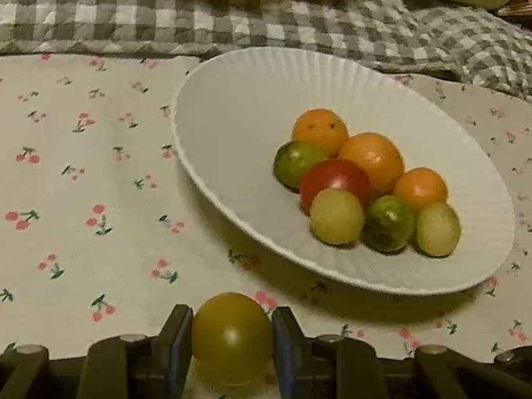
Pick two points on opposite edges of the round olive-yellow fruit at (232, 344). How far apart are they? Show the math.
Physical span: about 3.1 cm
Edge pixels: (232, 292), (232, 387)
Span in pixels = 387 - 292 = 95 px
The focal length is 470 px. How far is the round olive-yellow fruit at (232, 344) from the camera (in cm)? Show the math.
Depth = focal length * physical span / span in pixels = 470 * 3.1 / 95 = 15.3 cm
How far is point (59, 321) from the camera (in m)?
0.19
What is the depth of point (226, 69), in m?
0.29
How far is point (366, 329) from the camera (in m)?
0.22
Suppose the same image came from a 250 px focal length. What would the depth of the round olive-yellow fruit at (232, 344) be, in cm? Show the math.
Depth = focal length * physical span / span in pixels = 250 * 3.1 / 95 = 8.2 cm
